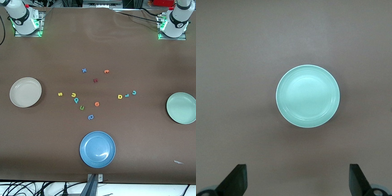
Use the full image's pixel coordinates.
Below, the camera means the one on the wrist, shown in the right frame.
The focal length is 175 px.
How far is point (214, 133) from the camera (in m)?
0.572
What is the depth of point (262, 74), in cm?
54.5
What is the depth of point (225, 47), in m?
0.526
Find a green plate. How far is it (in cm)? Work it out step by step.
Pixel: (308, 96)
Edge pixels: (276, 96), (340, 96)
Size in pixels = 340 - 276 = 64 px
Physical size ~ 19.8 cm
Distance = focal length * physical size / size in pixels = 175 * 19.8 / 64 = 54.1 cm
